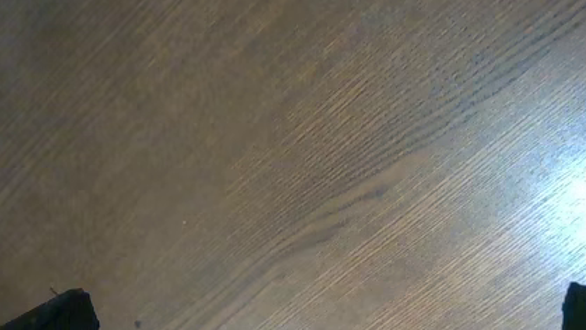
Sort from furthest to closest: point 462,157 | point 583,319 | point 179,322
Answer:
point 179,322 → point 462,157 → point 583,319

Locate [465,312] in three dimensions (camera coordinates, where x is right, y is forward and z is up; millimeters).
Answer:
(123, 322, -105)

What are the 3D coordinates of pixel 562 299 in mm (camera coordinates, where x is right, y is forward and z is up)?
(190, 313, -95)

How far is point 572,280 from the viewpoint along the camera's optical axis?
30.9cm

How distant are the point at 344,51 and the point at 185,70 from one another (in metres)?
0.11

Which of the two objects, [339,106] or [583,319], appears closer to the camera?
[583,319]

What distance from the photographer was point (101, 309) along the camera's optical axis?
351 mm

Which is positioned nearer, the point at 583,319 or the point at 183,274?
the point at 583,319

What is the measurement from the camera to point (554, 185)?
0.972 feet

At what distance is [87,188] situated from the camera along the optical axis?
330 mm

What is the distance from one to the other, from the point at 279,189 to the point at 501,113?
156mm

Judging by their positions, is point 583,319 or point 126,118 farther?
point 126,118

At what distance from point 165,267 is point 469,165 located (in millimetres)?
227

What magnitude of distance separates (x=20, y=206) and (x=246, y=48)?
204 mm

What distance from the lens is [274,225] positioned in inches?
12.69

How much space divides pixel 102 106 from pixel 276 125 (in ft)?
0.40

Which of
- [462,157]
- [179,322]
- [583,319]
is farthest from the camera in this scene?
[179,322]

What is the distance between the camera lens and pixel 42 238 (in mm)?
343

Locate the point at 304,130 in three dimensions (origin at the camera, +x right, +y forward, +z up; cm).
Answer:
(0.8, 30.6, 2.3)

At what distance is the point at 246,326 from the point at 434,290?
139mm

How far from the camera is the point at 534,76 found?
28.3 centimetres

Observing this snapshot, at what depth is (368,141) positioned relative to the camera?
0.30m

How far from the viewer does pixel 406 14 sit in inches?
11.14
